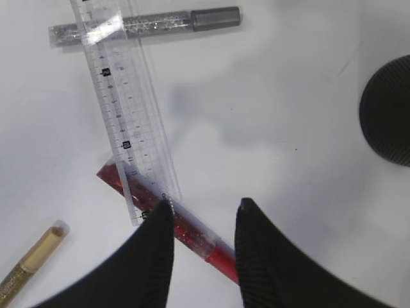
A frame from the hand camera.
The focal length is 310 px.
<question>does the silver glue pen at [142, 24] fall within 0.1 m of gripper tips
A) No
B) Yes</question>
<answer>A</answer>
<question>Sighting down the gripper, is the red glue pen at [193, 234] within 0.05 m of that line?
A) No
B) Yes</question>
<answer>A</answer>
<question>how far up or down should you move the gripper, in its own frame, to line up on the black pen holder at [387, 109]?</question>
<answer>up by 0.005 m</answer>
<question>To point the jaws dead-on at the gold glue pen at [29, 266], how much should they move horizontally and vertically in the end effector's frame?
A) left by 0.120 m and down by 0.097 m
B) right by 0.120 m and up by 0.097 m
C) right by 0.120 m and down by 0.097 m
D) left by 0.120 m and up by 0.097 m</question>
<answer>A</answer>
<question>Horizontally speaking, is the black pen holder at [387, 109] right of the tool tip?
A) No
B) Yes</question>
<answer>B</answer>
<question>After going 0.03 m forward, am I still short of the gold glue pen at [29, 266]?
A) Yes
B) No</question>
<answer>A</answer>
